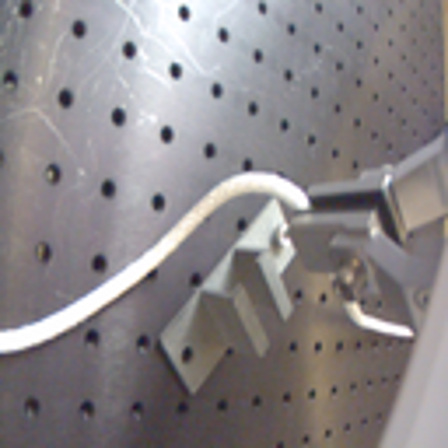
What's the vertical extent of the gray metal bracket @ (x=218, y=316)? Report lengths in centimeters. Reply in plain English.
Its top is 3.0 cm up.
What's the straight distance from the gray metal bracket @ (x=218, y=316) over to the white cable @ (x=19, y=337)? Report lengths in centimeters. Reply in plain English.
About 9.1 cm.
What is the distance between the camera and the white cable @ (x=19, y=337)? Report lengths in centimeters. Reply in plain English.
The white cable @ (x=19, y=337) sits about 12.6 cm away.
